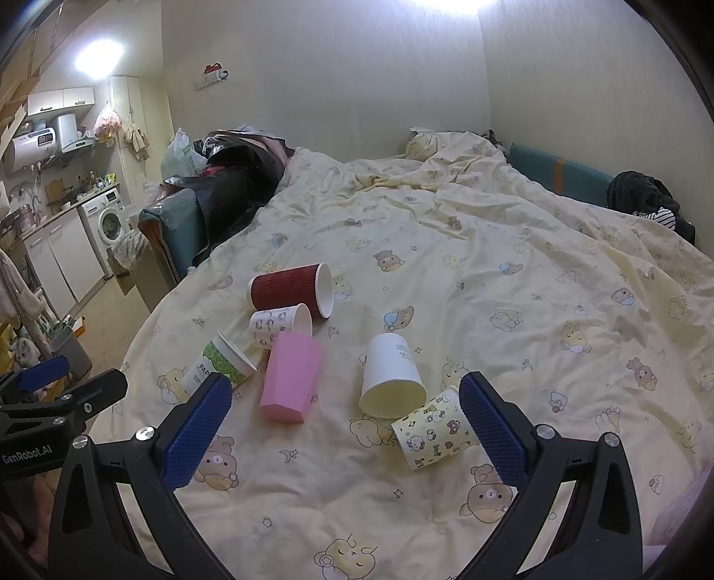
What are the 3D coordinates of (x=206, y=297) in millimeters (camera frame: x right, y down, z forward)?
(-249, 1, 447)

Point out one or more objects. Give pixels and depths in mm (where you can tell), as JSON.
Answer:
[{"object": "faceted pink plastic cup", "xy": [292, 377], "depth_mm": 289}, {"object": "cream bear-print bed quilt", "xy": [558, 277], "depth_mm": 429}, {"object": "green-banded paper cup", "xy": [221, 368]}, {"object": "cartoon-print cup", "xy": [435, 431], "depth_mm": 213}, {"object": "plain white paper cup", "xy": [391, 375], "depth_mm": 258}]

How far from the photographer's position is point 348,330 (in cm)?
40.7

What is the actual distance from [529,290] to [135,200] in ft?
11.087

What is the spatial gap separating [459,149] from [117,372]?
1.428m

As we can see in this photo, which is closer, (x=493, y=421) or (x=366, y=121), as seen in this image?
(x=493, y=421)

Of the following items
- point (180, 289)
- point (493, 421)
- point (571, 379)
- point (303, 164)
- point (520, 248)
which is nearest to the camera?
point (493, 421)

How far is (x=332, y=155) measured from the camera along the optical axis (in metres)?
1.481

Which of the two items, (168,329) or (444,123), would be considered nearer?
(168,329)

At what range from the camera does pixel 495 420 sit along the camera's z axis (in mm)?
79

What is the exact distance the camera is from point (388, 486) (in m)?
0.218

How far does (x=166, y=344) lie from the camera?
354 millimetres

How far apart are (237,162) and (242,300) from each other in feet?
2.952

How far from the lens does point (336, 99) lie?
1.308m

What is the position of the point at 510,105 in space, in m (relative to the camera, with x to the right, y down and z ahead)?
(0.983, -1.144, 1.110)

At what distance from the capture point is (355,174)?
1185 millimetres

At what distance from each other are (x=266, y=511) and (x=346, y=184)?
3.728ft

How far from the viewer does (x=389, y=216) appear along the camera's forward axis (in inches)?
30.00
